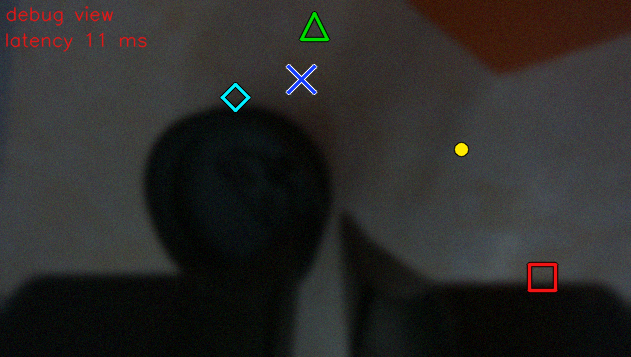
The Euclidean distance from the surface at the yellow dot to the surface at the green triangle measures 10.0 centimetres.
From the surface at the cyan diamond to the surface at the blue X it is 4.1 centimetres.
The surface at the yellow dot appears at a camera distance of 16.5 centimetres.
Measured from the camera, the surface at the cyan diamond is 18.8 centimetres away.
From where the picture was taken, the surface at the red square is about 17.0 centimetres away.
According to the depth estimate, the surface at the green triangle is 16.9 centimetres from the camera.
